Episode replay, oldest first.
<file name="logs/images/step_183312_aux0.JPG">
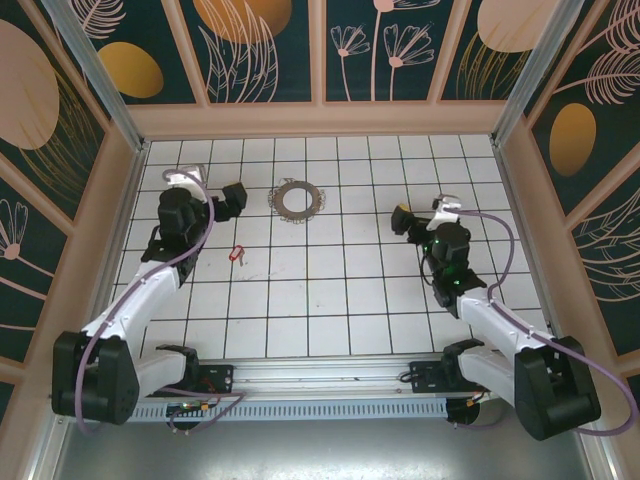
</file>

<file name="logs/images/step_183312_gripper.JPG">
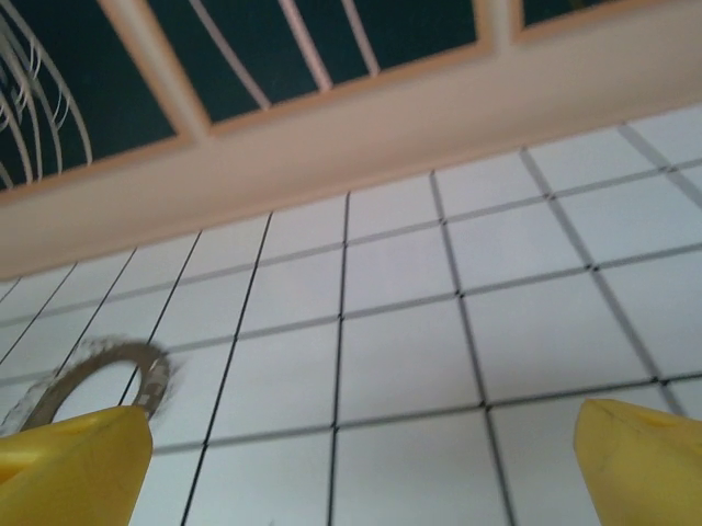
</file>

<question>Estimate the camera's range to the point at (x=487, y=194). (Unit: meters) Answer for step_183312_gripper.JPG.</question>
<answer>0.432 meters</answer>
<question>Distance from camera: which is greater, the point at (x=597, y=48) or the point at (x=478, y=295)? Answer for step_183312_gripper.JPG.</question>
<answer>the point at (x=597, y=48)</answer>
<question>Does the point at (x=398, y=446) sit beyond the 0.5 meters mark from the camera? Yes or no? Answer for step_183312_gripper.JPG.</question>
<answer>no</answer>
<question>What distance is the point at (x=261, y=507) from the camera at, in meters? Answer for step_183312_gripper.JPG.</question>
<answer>0.267 meters</answer>
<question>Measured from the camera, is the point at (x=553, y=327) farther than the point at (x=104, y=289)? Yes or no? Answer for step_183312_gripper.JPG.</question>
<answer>no</answer>
